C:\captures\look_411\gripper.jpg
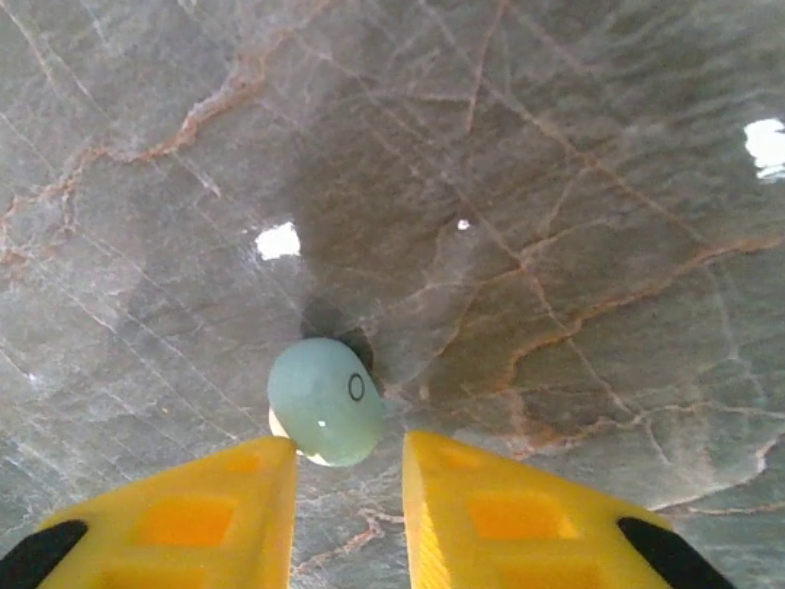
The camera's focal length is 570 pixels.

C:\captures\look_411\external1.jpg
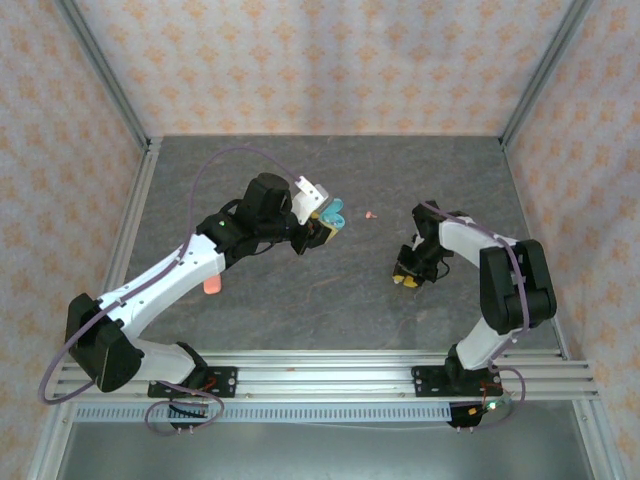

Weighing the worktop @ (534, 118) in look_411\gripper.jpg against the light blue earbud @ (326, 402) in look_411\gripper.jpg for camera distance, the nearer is the worktop.
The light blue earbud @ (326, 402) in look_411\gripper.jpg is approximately 2 centimeters in width.
